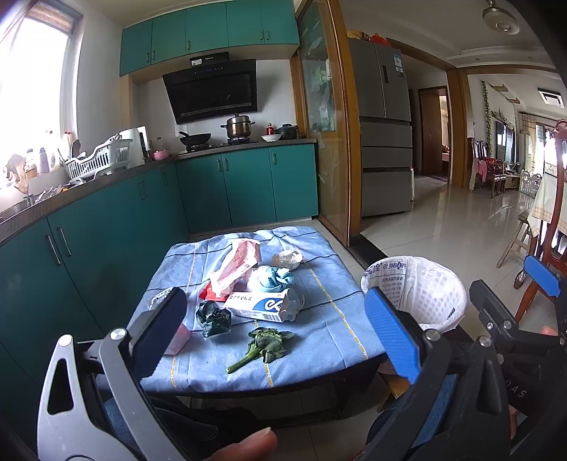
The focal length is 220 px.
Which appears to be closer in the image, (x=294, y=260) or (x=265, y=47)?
(x=294, y=260)

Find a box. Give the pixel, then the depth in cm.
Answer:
[260, 305], 35.9 cm

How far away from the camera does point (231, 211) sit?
1.939 meters

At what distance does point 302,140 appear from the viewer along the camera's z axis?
1.806 m

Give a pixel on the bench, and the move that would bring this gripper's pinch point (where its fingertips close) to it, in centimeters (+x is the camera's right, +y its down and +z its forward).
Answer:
(319, 329), offset (7.8, 14.3, 21.5)

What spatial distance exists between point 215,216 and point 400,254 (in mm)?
1583

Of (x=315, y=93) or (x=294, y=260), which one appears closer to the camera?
(x=294, y=260)

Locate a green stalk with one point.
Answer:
(262, 346)

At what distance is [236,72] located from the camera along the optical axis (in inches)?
64.80

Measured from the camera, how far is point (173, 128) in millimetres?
1990

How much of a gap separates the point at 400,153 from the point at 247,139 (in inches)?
58.97

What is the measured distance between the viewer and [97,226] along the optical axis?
0.627 meters

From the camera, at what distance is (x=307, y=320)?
371 mm

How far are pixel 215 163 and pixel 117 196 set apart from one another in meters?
1.074

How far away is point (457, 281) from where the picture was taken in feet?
1.261

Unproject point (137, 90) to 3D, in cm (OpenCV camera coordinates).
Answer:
(-152.9, -153.2, 171.4)

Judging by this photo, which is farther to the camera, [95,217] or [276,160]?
[276,160]

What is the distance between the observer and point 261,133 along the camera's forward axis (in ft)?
7.153

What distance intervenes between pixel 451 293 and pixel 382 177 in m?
1.694

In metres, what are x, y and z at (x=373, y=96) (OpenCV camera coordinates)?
(0.889, -1.185, 1.558)
